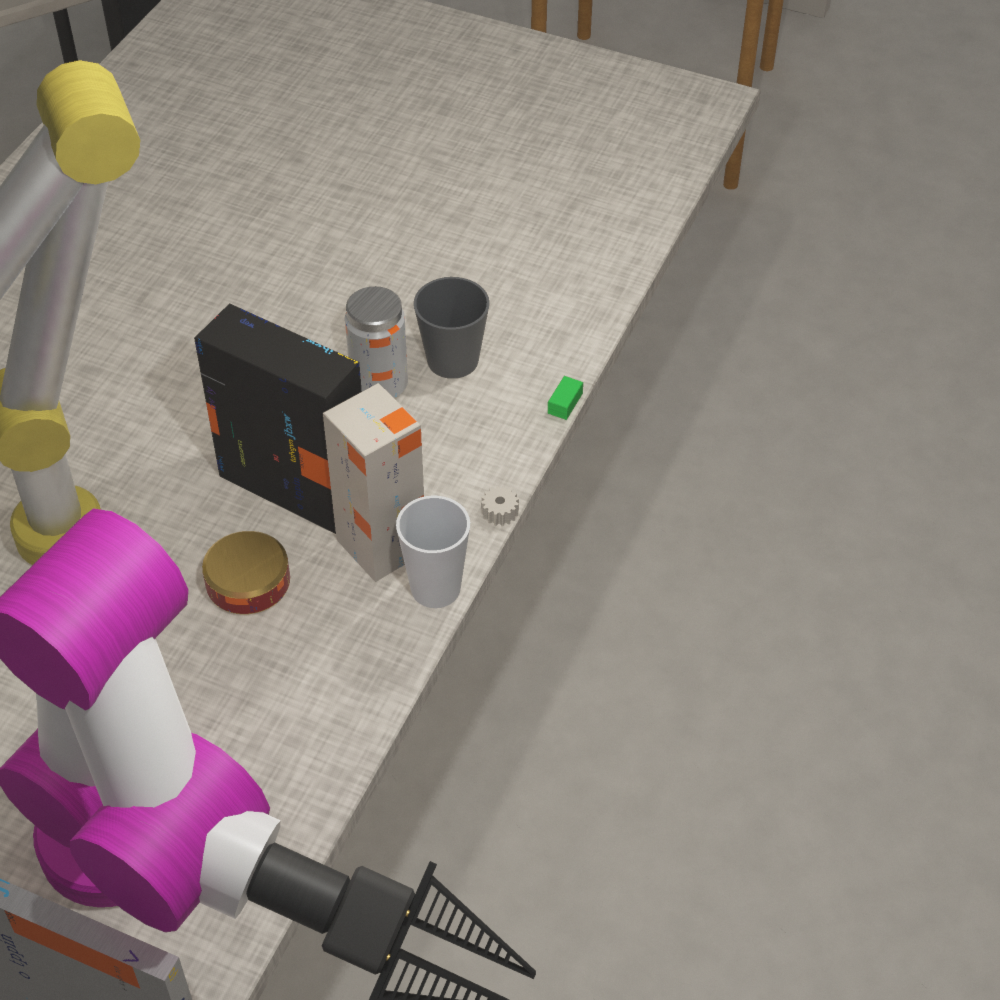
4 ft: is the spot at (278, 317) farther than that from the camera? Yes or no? Yes.
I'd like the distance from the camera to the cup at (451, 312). Roughly 6.4 ft.
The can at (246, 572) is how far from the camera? Roughly 5.7 ft.
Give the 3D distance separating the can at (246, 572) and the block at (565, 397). Roughly 1.3 ft.
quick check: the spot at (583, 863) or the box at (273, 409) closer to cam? The box at (273, 409).
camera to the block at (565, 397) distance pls Roughly 6.2 ft.
